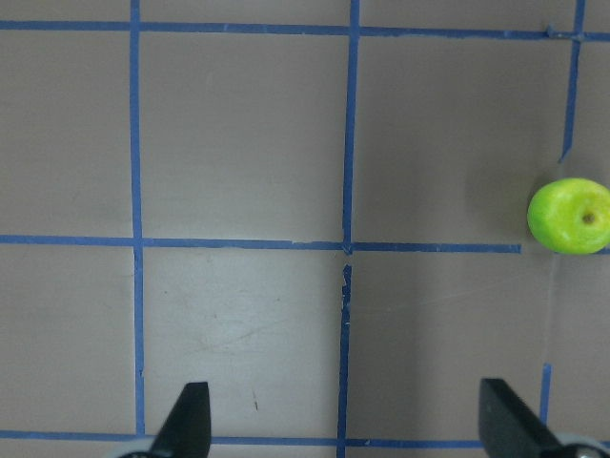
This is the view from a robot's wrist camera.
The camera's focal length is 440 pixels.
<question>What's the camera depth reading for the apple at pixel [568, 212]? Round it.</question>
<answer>17 inches</answer>
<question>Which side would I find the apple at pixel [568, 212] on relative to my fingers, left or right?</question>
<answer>Right</answer>
